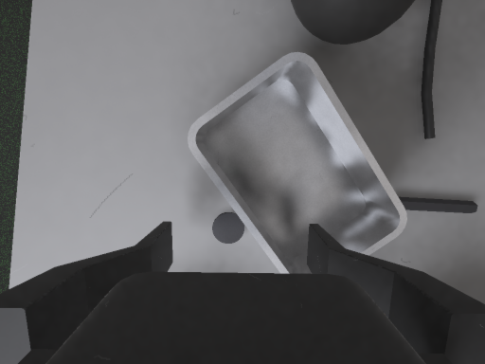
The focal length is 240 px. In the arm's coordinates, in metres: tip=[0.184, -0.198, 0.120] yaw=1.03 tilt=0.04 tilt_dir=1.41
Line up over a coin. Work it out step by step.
Coin: at (228, 228)
Going straight down, the gripper lands at: (239, 228)
Error right in the image ≈ -0.007 m
Error up in the image ≈ 0.000 m
Image right, in the arm's axes = (cos(yaw), sin(yaw)) = (cos(1.03), sin(1.03)) = (0.515, 0.857)
Image up, in the arm's axes = (-sin(yaw), cos(yaw)) = (-0.857, 0.515)
Move = error right * image right + error up * image up = -0.007 * (0.515, 0.857) + 0.000 * (-0.857, 0.515) = (-0.004, -0.006) m
New position = tip + move = (0.184, -0.198) + (-0.004, -0.006) = (0.180, -0.204) m
Length of the move = sqrt((-0.004)^2 + (-0.006)^2) = 0.007 m
Already lined up (within 0.02 m)? 0.007 < 0.02, so yes
